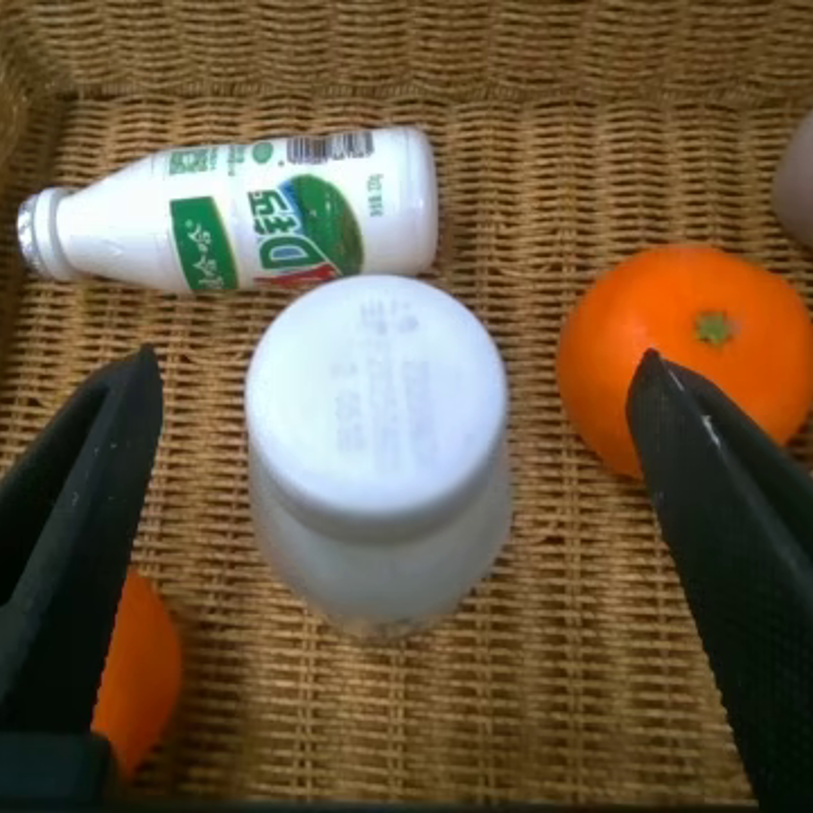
Prompt: Is the white bottle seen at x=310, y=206 too wide for a parallel gripper with a 0.08 meters stroke? (Y/N)
Response: N

Prompt: quick one: does the orange seen at x=692, y=303 move right or left to get to the white bottle?
Response: Left

